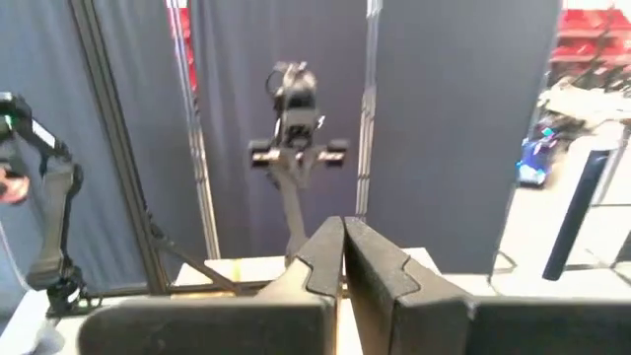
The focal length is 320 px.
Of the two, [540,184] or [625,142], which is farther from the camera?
[540,184]

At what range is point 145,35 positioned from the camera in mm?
1378

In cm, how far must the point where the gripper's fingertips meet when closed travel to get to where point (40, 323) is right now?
124.6

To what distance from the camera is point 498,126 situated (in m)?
1.65

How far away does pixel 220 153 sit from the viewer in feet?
5.32

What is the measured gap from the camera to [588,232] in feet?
8.35

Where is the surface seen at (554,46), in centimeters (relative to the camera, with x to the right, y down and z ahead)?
(113.6, -61.8, 149.4)

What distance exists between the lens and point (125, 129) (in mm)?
649

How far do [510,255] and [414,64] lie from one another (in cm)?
163.6

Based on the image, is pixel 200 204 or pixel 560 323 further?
pixel 200 204

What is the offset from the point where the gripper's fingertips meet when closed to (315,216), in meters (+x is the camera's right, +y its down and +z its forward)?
(0.001, 0.194, 1.693)

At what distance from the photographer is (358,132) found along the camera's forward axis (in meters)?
1.62

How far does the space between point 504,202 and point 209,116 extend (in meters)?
1.69

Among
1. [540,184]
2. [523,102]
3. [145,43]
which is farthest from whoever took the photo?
[540,184]

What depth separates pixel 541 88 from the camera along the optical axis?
1.58 metres

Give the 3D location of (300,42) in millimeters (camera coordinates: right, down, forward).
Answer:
(-56, -602, 1424)

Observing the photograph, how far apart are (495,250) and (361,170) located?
104.6 cm

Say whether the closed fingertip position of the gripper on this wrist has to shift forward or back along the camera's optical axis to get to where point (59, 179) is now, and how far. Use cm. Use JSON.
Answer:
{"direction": "forward", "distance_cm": 73.0}

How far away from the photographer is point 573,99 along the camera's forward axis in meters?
2.94

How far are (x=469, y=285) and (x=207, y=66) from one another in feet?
6.42

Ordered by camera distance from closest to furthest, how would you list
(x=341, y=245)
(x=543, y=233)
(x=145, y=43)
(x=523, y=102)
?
(x=341, y=245), (x=145, y=43), (x=523, y=102), (x=543, y=233)

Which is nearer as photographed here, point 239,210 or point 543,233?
point 239,210

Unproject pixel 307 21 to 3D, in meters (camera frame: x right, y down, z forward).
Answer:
(-0.025, -0.681, 1.387)

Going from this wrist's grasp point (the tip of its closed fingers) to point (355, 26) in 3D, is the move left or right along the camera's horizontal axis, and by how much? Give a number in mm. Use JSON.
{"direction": "right", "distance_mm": 177}

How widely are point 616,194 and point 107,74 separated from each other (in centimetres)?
389.5

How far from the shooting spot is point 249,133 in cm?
157.4

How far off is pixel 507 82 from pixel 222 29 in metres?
1.36
